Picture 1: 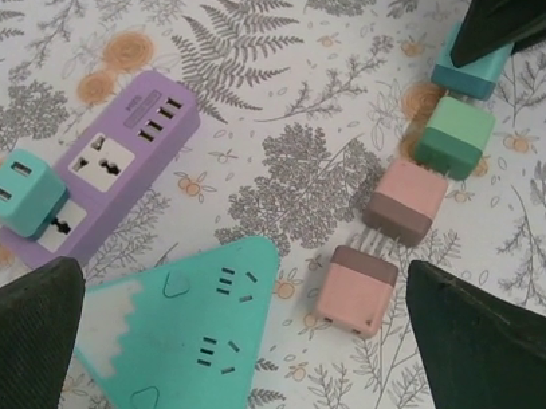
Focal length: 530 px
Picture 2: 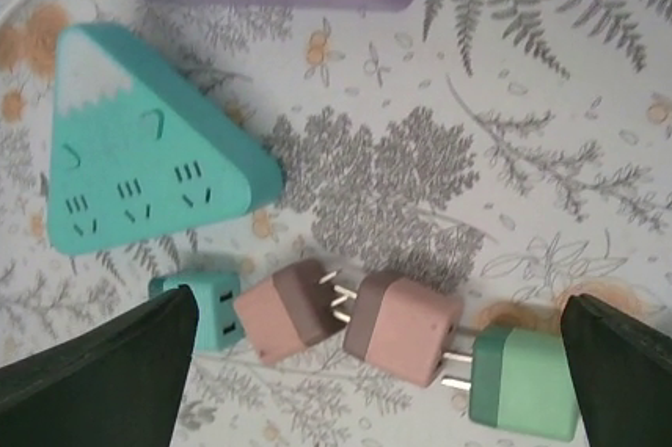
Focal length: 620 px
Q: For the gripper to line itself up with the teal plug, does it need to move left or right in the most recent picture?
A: left
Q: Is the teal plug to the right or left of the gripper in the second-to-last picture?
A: left
